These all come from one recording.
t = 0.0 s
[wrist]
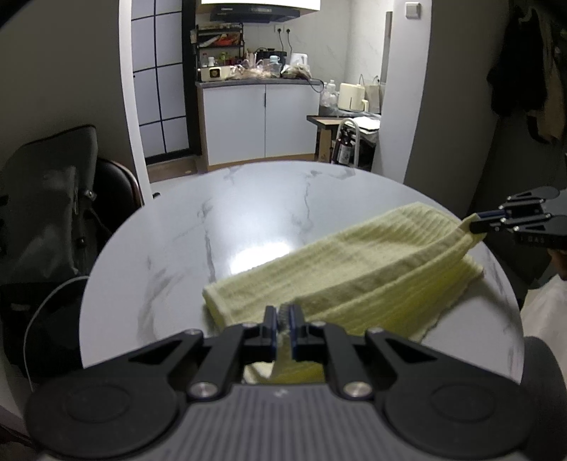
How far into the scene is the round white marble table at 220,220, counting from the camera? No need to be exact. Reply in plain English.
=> The round white marble table at 220,220 lies at roughly 0.36 meters from the camera.
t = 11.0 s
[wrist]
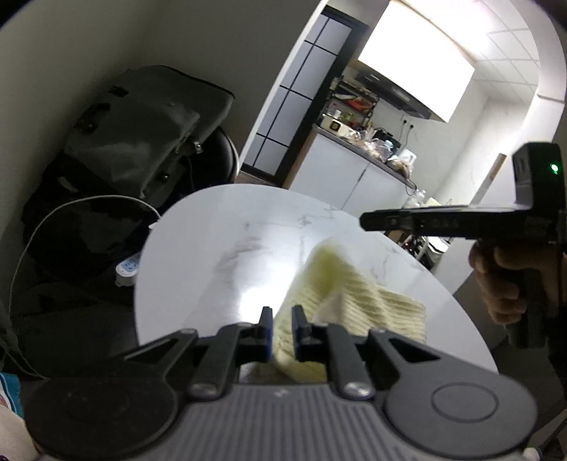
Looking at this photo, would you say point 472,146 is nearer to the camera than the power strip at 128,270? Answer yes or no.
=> No
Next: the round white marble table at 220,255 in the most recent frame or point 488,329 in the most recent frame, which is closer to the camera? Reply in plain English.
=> Weighing the round white marble table at 220,255 in the most recent frame against point 488,329 in the most recent frame for camera distance, the nearer is the round white marble table at 220,255 in the most recent frame.
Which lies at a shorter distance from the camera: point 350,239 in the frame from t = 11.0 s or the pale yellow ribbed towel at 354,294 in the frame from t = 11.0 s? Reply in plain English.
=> Between point 350,239 in the frame from t = 11.0 s and the pale yellow ribbed towel at 354,294 in the frame from t = 11.0 s, the one that comes first in depth is the pale yellow ribbed towel at 354,294 in the frame from t = 11.0 s.
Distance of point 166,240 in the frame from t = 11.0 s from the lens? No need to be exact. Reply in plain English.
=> Measured from the camera, point 166,240 in the frame from t = 11.0 s is 0.23 meters away.
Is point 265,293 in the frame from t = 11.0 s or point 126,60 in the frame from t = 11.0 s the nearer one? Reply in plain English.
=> Between point 265,293 in the frame from t = 11.0 s and point 126,60 in the frame from t = 11.0 s, the one more in the foreground is point 265,293 in the frame from t = 11.0 s.
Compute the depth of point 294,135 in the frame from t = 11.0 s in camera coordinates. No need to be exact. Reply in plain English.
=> Point 294,135 in the frame from t = 11.0 s appears at a camera distance of 2.41 meters.
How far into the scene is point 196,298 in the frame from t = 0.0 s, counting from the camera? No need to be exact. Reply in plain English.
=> The depth of point 196,298 in the frame from t = 0.0 s is 0.25 meters.
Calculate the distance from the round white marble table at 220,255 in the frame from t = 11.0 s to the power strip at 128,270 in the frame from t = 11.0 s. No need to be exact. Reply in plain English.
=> The direct distance between the round white marble table at 220,255 in the frame from t = 11.0 s and the power strip at 128,270 in the frame from t = 11.0 s works out to 0.35 meters.
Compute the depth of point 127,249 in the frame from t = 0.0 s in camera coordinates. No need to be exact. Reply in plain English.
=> From where the picture was taken, point 127,249 in the frame from t = 0.0 s is about 0.30 meters away.
